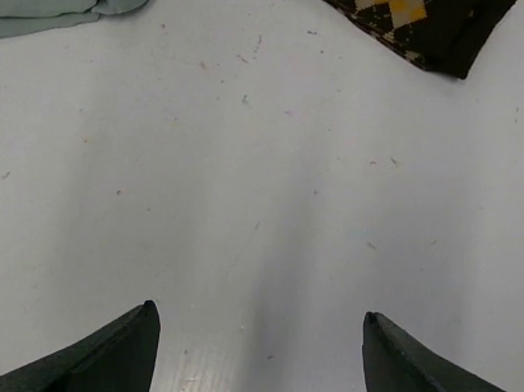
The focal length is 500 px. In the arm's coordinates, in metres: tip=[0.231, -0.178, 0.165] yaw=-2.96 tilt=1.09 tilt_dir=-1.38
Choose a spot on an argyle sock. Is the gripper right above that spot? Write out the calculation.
Argyle sock: at (427, 4)
Where the gripper would land: (275, 345)
Gap right in the image ~ 0.100 m
Gap up in the image ~ 0.228 m
Image right, in the arm's axes = (cos(yaw), sin(yaw)) = (cos(-2.96), sin(-2.96)) = (-0.984, -0.181)
Image up, in the arm's axes = (-sin(yaw), cos(yaw)) = (0.181, -0.984)
Move = gap right * image right + gap up * image up = 0.100 * (-0.984, -0.181) + 0.228 * (0.181, -0.984) = (-0.057, -0.242) m
New position = tip + move = (0.231, -0.178) + (-0.057, -0.242) = (0.174, -0.420) m
Length of the move = sqrt((-0.057)**2 + (-0.242)**2) = 0.249 m
Lined up (within 0.02 m)? 0.249 >= 0.02, so no
